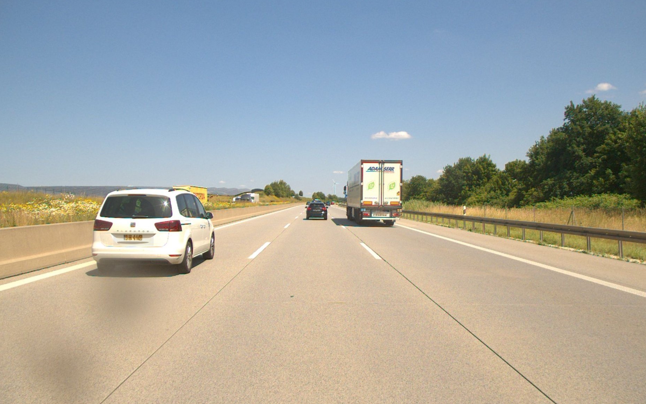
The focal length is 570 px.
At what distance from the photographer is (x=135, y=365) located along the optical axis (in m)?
5.21

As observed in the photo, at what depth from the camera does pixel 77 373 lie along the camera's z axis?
497 centimetres

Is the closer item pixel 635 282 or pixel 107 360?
pixel 107 360

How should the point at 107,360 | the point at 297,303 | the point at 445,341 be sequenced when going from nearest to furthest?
the point at 107,360 → the point at 445,341 → the point at 297,303

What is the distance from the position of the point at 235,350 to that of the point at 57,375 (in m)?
1.63

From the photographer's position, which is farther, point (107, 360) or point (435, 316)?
point (435, 316)

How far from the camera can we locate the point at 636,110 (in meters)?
38.5

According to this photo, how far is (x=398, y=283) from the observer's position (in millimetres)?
10490

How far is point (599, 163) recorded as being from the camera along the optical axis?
58.7 meters

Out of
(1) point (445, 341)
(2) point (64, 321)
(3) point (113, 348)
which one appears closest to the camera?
(3) point (113, 348)

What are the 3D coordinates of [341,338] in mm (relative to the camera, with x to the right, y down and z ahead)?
(203, 1448, 6313)

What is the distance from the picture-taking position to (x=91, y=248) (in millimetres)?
8579

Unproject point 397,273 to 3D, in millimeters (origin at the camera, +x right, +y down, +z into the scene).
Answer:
(1590, 1443, 12014)

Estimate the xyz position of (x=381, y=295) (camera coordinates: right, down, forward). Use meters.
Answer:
(0.97, 1.46, 9.24)

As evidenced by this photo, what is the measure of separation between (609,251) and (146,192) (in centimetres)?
1549

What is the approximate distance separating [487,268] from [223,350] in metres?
8.78

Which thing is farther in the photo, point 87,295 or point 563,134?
point 563,134

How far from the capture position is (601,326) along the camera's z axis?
23.0 feet

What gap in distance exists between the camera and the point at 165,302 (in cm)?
835

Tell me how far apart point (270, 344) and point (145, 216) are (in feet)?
12.7

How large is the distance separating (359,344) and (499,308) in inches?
120

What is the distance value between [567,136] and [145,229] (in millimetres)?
65676

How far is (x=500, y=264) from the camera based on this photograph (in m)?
14.0
